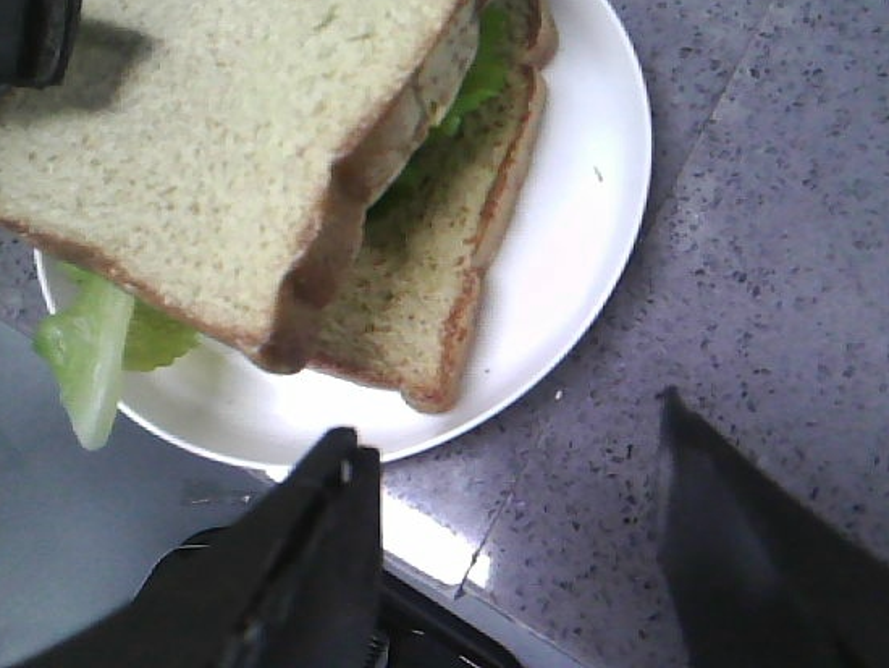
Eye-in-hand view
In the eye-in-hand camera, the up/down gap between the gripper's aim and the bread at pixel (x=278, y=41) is 5 centimetres up.
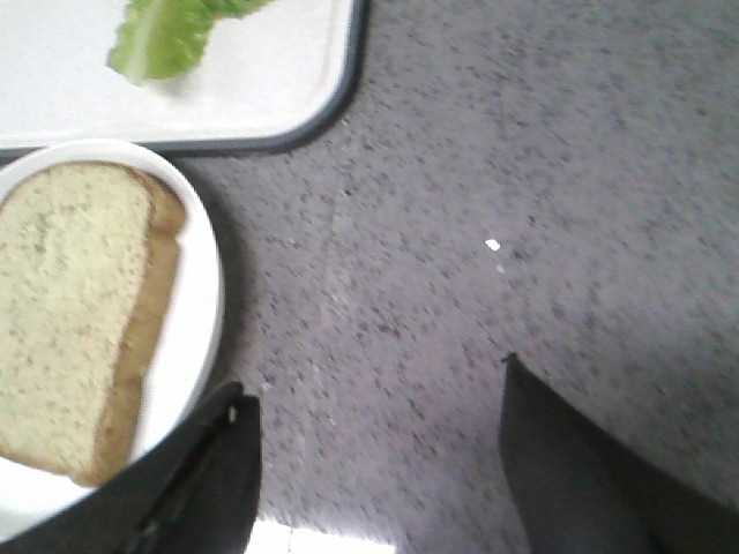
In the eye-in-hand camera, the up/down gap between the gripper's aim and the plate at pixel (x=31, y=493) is 11 centimetres down.
